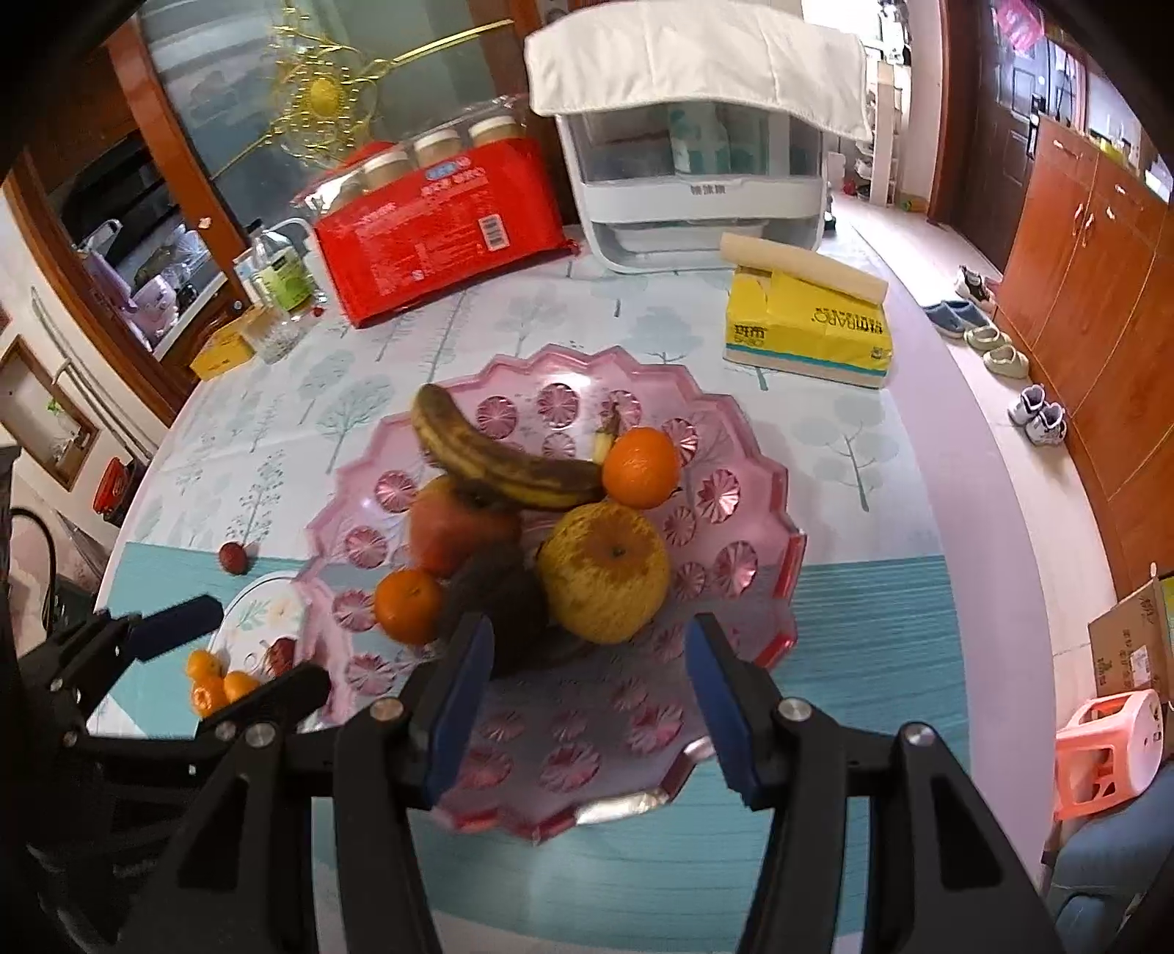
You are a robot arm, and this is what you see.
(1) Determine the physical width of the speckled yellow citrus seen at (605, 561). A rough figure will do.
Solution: 6 cm or so.
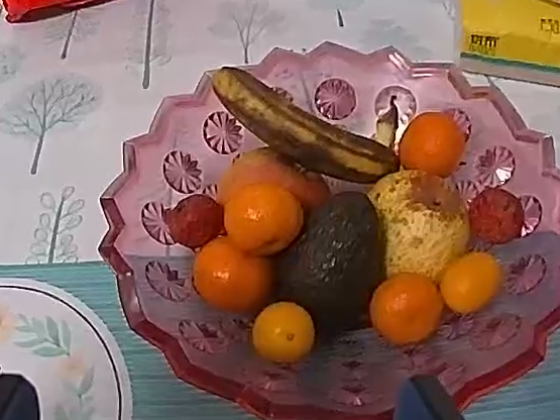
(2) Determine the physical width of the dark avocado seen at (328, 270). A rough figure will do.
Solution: 5 cm or so.
